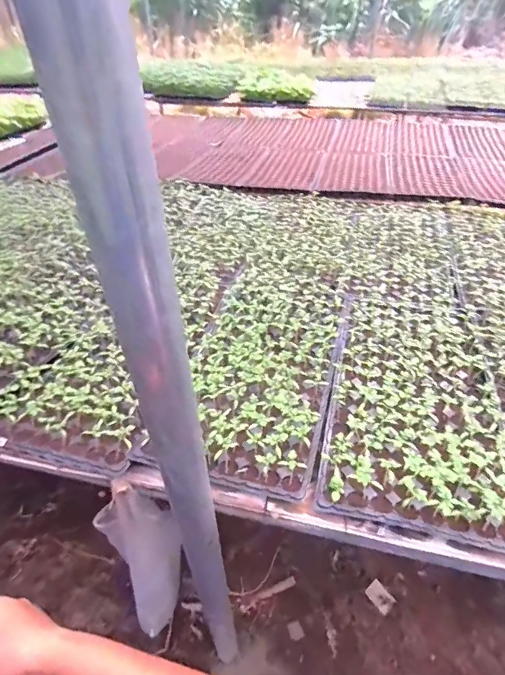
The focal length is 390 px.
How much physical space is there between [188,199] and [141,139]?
4.262 ft

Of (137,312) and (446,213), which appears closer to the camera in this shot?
(137,312)

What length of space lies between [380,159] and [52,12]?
6.268 ft

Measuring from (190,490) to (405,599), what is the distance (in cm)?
107.3

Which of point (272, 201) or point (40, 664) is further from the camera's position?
point (272, 201)

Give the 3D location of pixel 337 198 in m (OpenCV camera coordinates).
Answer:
(0.316, -0.512, 1.461)

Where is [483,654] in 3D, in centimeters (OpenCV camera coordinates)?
(66.3, 90.9, 109.1)

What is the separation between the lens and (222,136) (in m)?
2.200

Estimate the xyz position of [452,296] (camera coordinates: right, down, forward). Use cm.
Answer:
(50.1, -10.3, 97.5)

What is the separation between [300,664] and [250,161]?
1968 millimetres

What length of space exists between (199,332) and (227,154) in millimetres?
1447

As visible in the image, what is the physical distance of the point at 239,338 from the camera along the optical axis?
0.857m

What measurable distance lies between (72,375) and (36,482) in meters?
0.989

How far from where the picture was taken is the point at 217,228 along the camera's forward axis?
4.354 feet

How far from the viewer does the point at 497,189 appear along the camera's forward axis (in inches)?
59.00

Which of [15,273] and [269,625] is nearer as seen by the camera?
[15,273]

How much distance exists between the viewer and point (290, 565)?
1.264 metres

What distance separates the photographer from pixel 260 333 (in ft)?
2.791

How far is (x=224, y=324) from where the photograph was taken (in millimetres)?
896

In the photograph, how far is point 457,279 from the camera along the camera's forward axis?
1.004m

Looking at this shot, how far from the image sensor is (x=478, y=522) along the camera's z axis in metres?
0.537

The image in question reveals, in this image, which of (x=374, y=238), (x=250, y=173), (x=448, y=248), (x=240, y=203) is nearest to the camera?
(x=448, y=248)

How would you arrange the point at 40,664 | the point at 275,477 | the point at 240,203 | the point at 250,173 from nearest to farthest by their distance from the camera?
the point at 40,664 < the point at 275,477 < the point at 240,203 < the point at 250,173
